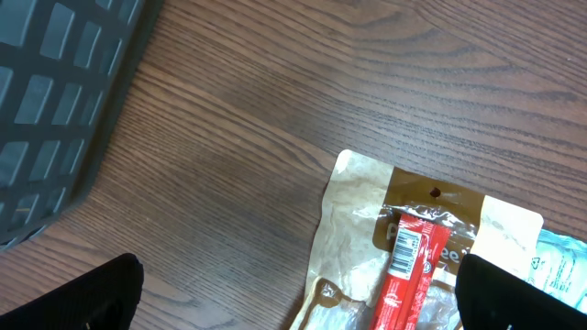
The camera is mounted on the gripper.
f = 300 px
[INFO] remaining stroke from the gripper tips to the teal packet near (557, 276): 8.8 centimeters
[INFO] the teal packet near (557, 276) L/R of the jaws: Right
[INFO] Image-frame vertical shift to point the fingers at the teal packet near (557, 276): Down
